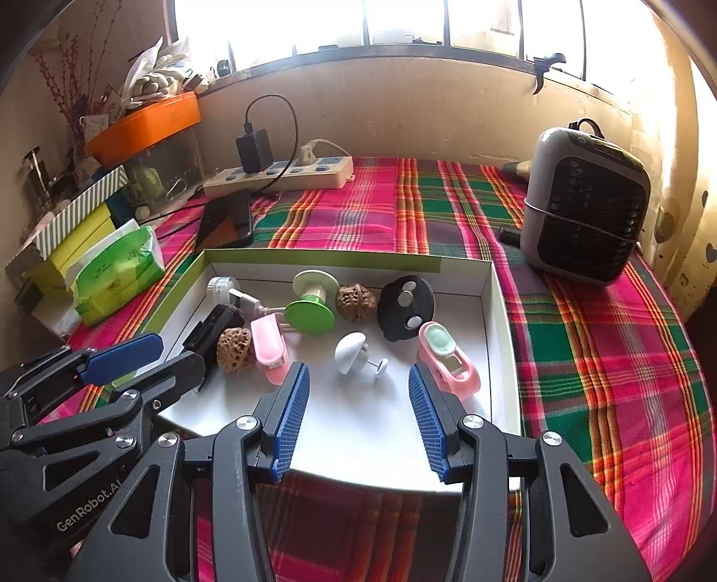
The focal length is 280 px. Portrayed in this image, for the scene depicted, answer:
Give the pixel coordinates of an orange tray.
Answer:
(144,126)

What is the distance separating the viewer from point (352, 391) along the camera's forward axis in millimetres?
158

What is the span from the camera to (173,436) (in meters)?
0.06

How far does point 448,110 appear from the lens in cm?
37.9

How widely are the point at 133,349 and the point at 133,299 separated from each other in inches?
7.14

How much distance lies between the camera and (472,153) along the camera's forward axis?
427mm

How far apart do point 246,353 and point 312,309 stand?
0.05 metres

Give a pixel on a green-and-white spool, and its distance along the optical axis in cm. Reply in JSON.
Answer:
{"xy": [312, 300], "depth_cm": 17.7}

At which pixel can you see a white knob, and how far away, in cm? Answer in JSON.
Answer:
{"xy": [352, 353], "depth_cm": 15.2}

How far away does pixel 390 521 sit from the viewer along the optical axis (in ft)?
0.34

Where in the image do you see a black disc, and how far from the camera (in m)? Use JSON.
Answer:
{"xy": [406, 307], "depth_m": 0.173}

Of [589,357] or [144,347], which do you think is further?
[589,357]

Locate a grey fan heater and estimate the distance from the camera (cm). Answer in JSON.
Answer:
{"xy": [585, 206], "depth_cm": 14.9}

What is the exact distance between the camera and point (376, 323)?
190mm

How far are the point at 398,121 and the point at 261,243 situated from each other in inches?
13.55

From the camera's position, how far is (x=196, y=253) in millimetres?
265

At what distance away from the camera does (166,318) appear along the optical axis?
18.0 centimetres

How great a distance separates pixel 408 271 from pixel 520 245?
12.2 centimetres

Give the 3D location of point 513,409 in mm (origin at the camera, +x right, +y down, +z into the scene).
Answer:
(74, 51, 108)

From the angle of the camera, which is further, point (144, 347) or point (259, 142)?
point (259, 142)

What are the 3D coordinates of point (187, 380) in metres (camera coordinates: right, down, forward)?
(-0.082, 0.039, 0.112)

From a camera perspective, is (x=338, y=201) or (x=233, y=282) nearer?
(x=233, y=282)
